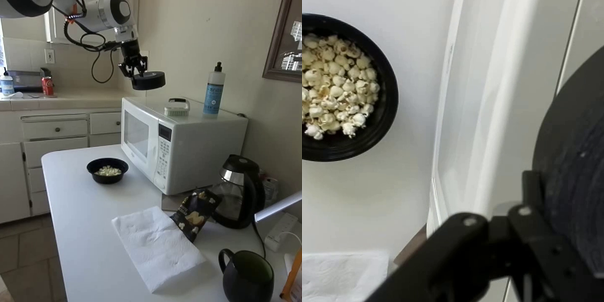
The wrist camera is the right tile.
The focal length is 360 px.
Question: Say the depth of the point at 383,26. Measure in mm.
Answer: 510mm.

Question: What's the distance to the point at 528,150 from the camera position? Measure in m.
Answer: It's roughly 0.260m from the lens.

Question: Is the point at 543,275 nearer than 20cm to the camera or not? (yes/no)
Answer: yes

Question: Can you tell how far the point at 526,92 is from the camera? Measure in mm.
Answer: Maybe 242mm.

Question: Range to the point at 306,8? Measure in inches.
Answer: Depth: 19.3in.

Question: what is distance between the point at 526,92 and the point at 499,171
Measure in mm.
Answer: About 62mm.

